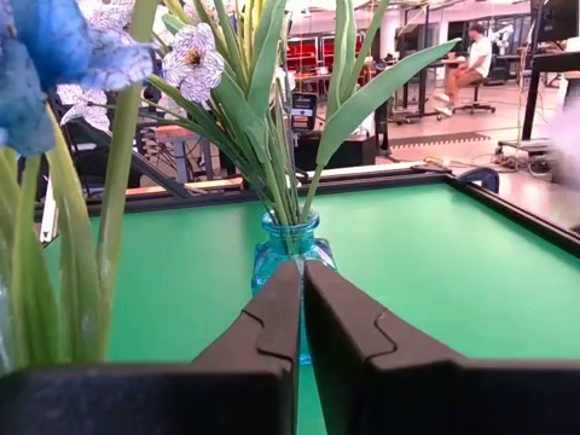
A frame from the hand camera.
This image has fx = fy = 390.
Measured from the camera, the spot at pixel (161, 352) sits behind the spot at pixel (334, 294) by 26 cm.
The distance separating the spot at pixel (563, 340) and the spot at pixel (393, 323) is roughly 37 cm.
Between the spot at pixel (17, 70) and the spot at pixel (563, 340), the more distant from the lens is the spot at pixel (563, 340).
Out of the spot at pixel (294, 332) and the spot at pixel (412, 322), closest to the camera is the spot at pixel (294, 332).
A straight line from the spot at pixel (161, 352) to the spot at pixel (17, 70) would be 32 cm long.
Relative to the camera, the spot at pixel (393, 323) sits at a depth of 7 cm.
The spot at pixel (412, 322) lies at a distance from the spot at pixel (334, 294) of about 33 cm.
